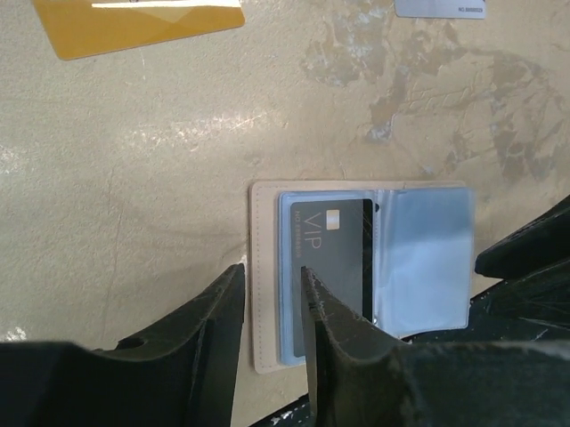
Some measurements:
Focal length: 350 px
Question: Estimate the distance between the camera and the spot at pixel (335, 334). No need to be exact.
Answer: The spot at pixel (335, 334) sits 8 centimeters from the camera.

Question: What distance separates the spot at pixel (111, 48) from the camera? No need to be exact.
Answer: Looking through the camera, the spot at pixel (111, 48) is about 15 centimeters away.

Question: Find the distance between the spot at pixel (139, 194) and the camera. No need to be exact.
Answer: From where the picture was taken, the spot at pixel (139, 194) is about 16 centimeters away.

